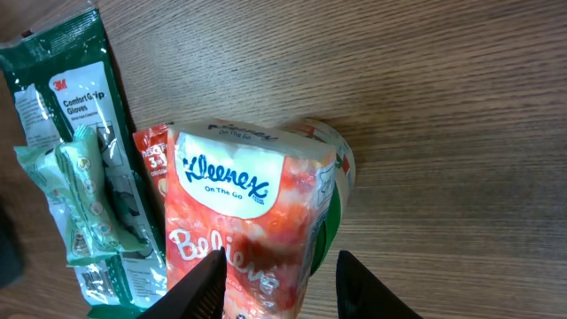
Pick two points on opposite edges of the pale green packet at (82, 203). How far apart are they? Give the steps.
Actual size ≈ 11.0 cm
Endpoints: (57, 146), (105, 257)
Size in pixels = √((105 − 57)² + (257 − 146)²) = 121 px
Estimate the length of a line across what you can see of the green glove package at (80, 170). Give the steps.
Actual size ≈ 8.5 cm
Endpoints: (37, 183), (134, 156)
Size in pixels = √((134 − 37)² + (183 − 156)²) = 101 px
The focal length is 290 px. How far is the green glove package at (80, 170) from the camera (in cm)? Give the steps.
Depth = focal length × actual size ÷ size in pixels = 290 × 8.5 ÷ 101 = 24.4 cm
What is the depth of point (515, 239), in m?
0.165
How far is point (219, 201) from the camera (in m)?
0.093
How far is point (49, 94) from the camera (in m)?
0.253
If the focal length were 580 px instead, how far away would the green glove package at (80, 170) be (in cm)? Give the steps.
Depth = focal length × actual size ÷ size in pixels = 580 × 8.5 ÷ 101 = 48.8 cm
